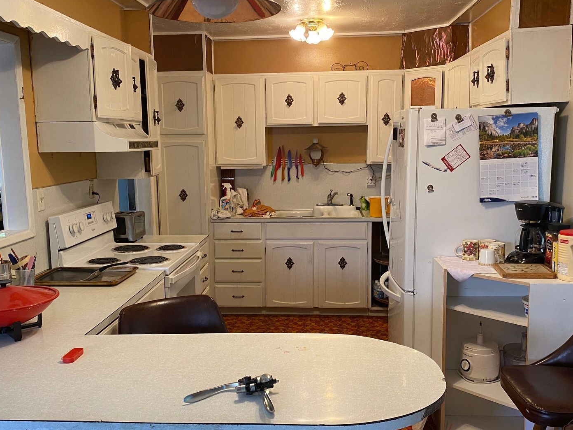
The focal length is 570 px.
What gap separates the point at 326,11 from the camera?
13.9ft

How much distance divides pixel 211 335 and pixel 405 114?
5.67ft

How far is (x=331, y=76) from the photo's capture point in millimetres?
4983

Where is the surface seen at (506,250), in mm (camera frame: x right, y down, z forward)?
(1157, 187, 3016)

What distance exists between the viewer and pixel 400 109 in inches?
198

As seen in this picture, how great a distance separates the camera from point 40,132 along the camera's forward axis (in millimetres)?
2918

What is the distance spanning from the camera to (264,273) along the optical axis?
498 cm

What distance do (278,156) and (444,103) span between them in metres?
1.58

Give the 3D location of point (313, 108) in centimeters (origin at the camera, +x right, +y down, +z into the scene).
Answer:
(23, -93, 504)

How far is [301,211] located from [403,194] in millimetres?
2423

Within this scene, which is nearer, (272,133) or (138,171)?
(138,171)

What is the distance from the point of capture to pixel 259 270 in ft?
16.3

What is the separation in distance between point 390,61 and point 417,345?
289 centimetres

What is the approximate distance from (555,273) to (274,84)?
122 inches

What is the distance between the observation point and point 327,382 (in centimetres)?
149

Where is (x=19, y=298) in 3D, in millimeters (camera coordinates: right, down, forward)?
(-900, 283, 1892)

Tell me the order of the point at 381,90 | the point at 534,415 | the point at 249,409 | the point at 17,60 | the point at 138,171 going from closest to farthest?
the point at 249,409
the point at 534,415
the point at 17,60
the point at 138,171
the point at 381,90

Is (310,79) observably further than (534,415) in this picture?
Yes

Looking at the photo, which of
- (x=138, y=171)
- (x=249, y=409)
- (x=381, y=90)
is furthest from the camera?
(x=381, y=90)

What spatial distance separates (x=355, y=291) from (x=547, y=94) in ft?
7.86

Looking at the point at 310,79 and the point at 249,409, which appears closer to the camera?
the point at 249,409

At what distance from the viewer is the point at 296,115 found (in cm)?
505

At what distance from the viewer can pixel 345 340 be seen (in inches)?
71.7
